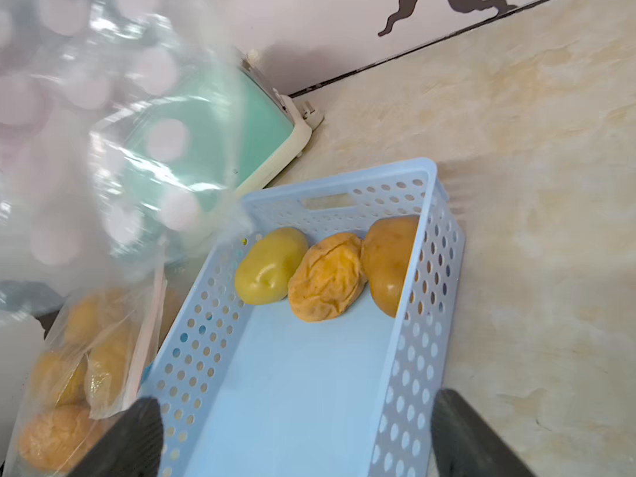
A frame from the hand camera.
* **the basket located at (296, 405) L-R distance from jaws:** Left: 2 mm
* **the basket located at (296, 405) forward distance from tips along the gripper's axis:** 169 mm
